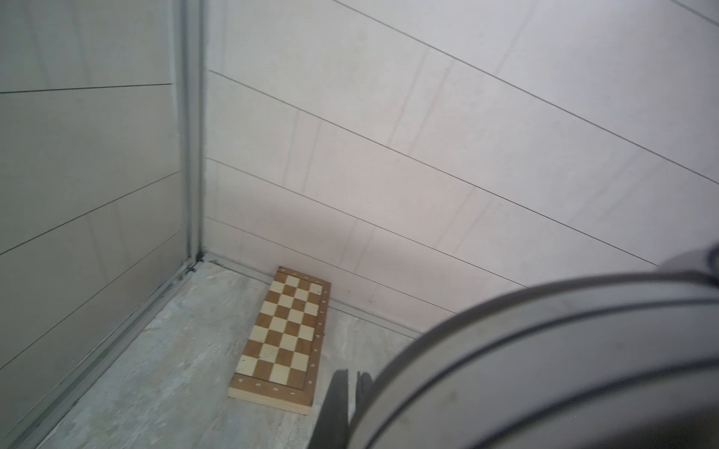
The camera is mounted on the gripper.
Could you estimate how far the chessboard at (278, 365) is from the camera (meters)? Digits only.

0.389

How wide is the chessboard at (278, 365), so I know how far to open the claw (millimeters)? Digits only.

120

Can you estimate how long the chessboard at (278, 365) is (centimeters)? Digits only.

23.5

